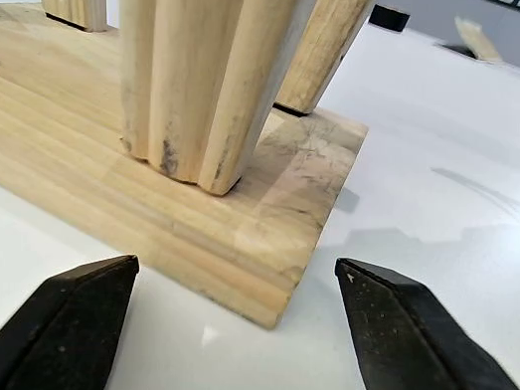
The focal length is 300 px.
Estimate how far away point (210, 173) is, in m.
0.107
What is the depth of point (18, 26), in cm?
19.6
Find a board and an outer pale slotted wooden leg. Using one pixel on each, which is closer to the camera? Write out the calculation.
Board: at (23, 106), depth ≈ 12.5 cm
Outer pale slotted wooden leg: at (77, 2), depth ≈ 21.0 cm
Compare the depths: 12.5 < 21.0
Answer: board
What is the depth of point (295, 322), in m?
0.113
